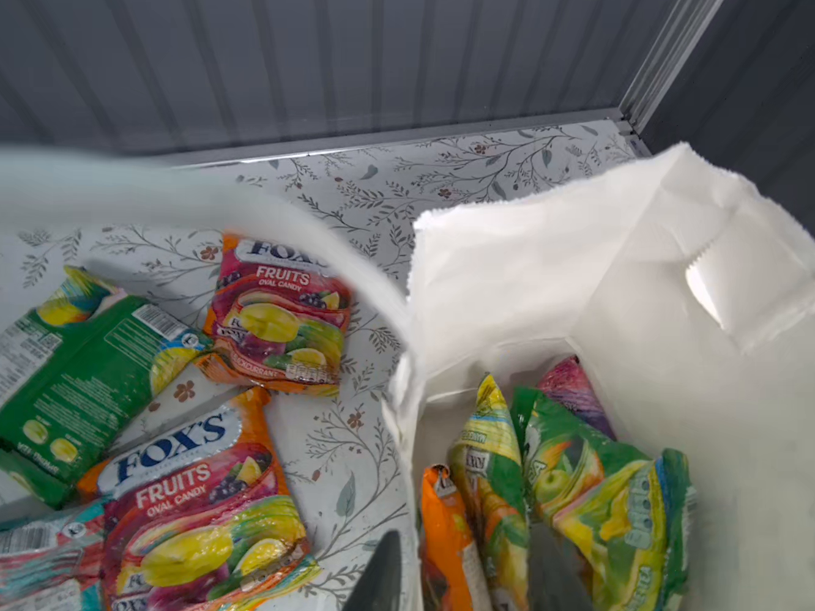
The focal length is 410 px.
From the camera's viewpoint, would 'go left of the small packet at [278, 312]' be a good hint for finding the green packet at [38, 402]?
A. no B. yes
B. yes
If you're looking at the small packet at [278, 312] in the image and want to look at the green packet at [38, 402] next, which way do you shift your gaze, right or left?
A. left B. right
A. left
